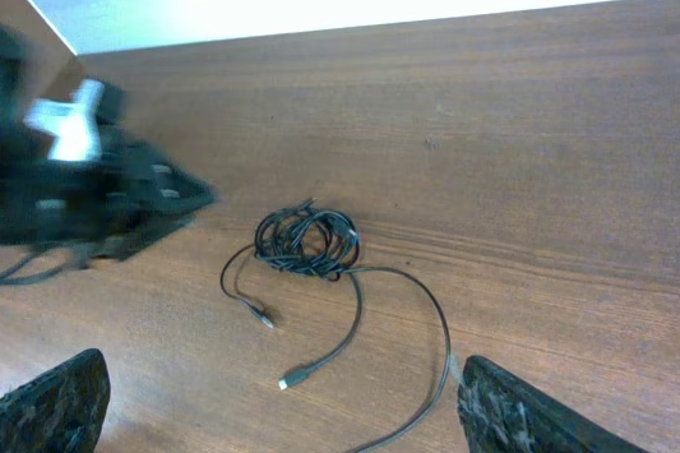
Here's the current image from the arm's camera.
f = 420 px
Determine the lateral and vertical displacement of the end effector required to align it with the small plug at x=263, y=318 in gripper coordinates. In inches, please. 1.1 inches to the left, then 8.5 inches down
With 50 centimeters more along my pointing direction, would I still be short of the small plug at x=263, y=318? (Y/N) N
